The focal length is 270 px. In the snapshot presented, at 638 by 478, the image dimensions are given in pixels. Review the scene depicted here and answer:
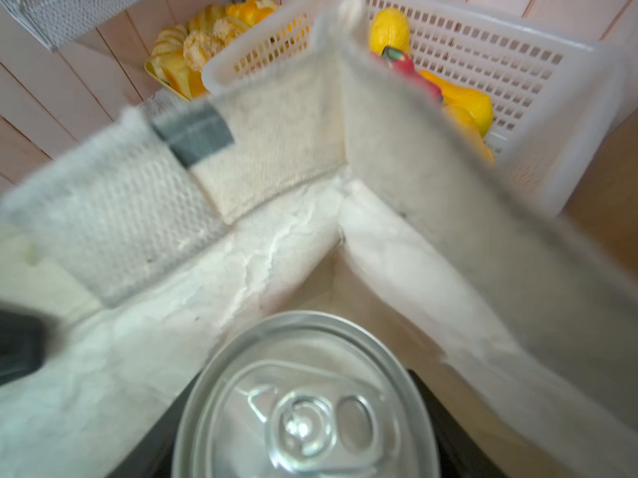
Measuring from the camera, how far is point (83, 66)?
395 millimetres

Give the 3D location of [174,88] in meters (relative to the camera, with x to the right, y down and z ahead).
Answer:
(-0.238, -0.231, 0.417)

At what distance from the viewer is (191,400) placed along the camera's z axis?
65 millimetres

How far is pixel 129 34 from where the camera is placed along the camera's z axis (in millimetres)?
418

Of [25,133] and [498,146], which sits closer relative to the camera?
[498,146]

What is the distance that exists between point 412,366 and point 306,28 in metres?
0.404

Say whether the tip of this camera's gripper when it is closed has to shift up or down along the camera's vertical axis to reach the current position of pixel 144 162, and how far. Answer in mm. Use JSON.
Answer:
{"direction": "up", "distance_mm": 68}

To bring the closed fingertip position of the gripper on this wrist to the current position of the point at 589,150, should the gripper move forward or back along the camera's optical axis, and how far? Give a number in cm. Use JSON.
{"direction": "forward", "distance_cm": 11.9}

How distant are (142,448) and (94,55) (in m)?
0.567

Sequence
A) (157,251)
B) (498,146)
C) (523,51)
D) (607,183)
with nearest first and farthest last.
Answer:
(157,251) < (607,183) < (523,51) < (498,146)

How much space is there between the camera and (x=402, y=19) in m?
0.319

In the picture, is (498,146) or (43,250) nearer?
(43,250)

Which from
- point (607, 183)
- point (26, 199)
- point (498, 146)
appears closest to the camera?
point (26, 199)

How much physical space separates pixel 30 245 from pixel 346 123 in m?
0.093

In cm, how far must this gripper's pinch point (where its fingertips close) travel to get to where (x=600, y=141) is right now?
27.7

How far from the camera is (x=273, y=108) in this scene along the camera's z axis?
7.6 centimetres

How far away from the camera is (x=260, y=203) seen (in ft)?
0.301

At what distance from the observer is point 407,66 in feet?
0.867

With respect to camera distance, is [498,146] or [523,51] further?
[498,146]

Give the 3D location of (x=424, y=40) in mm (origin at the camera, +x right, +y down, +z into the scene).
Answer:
(132, -235, 343)

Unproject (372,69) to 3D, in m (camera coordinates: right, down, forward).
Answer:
(0.012, -0.036, 0.061)

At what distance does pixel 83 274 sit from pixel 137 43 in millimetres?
543

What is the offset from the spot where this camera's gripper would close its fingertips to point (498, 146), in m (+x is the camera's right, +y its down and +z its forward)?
(0.229, -0.157, 0.252)

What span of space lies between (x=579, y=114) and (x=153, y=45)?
601 mm

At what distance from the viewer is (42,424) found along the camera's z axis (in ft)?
0.290

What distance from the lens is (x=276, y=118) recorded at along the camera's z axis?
0.078 m

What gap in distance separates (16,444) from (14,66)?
1.650ft
